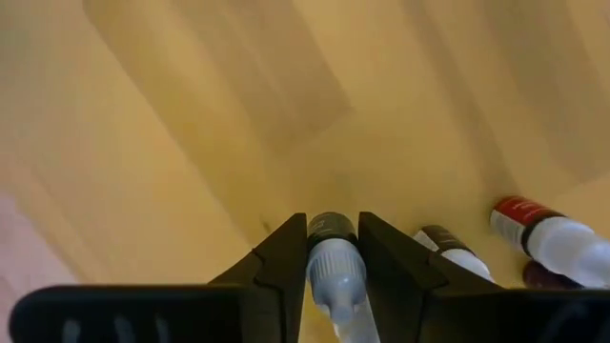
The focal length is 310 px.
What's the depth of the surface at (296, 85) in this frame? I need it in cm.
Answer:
The surface at (296, 85) sits about 12.2 centimetres away.
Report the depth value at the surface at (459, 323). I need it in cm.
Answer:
4.9 centimetres or so.
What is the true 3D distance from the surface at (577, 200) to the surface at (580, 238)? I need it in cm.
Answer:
Estimated: 5.0 centimetres.
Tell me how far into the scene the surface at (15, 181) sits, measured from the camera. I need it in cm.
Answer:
13.3 centimetres, roughly.
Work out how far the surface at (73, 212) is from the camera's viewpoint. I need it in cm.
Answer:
I'd estimate 13.6 centimetres.
